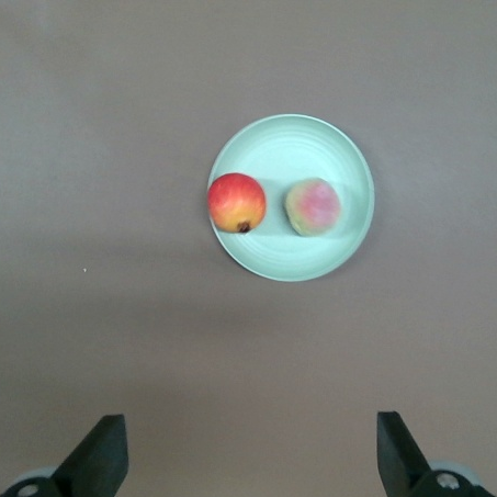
Work out how far the green plate at [283, 150] is from the apple at [235, 194]. (in centimeters) Leave out the unit.
Answer: 11.9
How wide does the hand have to open to take the apple at [235, 194] (centimeters)? Leave out the unit.
Answer: 7.2
depth of the apple at [235, 194]
(in centimeters) Leave out the unit.
Answer: 51.0
